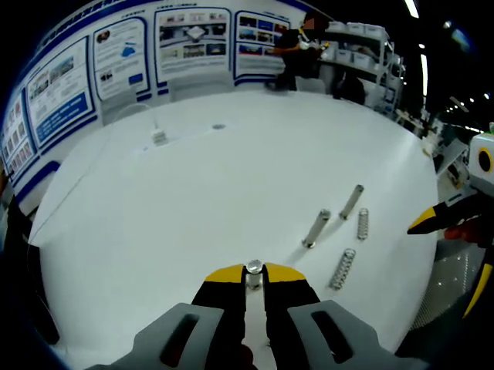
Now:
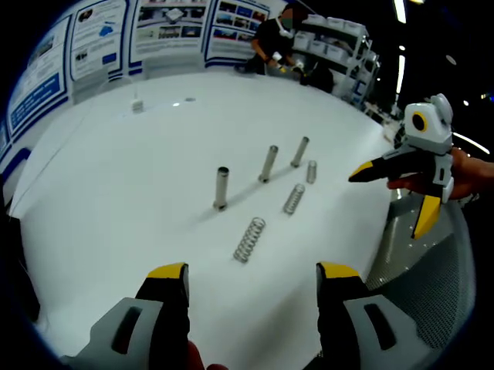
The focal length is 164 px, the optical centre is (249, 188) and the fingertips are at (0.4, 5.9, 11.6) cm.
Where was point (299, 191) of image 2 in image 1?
[349, 257]
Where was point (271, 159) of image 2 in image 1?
[321, 225]
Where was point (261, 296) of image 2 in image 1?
out of view
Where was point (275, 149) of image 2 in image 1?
[327, 216]
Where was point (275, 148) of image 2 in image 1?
[325, 213]
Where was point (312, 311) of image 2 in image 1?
out of view
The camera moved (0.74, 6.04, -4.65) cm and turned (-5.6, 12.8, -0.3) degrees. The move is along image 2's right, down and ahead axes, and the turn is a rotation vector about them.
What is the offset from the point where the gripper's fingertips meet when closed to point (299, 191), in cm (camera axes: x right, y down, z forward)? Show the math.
In image 1: (349, 257)
Lens distortion: too large to triangulate
Estimated depth ≈ 23.1 cm
Right of the camera ≈ 7.2 cm
Down from the camera ≈ 0.4 cm
From the fingertips = (right, down, depth) - fingertips = (7.2, 0.4, 23.1) - (0.4, 5.9, 11.6) = (6.8, -5.5, 11.5) cm
Between the fingers? no
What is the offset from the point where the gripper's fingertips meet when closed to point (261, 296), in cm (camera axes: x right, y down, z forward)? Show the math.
In image 1: out of view, so can't triangulate
Estimated depth ≈ 13.3 cm
Right of the camera ≈ 1.1 cm
Down from the camera ≈ 10.4 cm
From the fingertips = (right, down, depth) - fingertips = (1.1, 10.4, 13.3) - (0.4, 5.9, 11.6) = (0.7, 4.5, 1.7) cm
Between the fingers? no
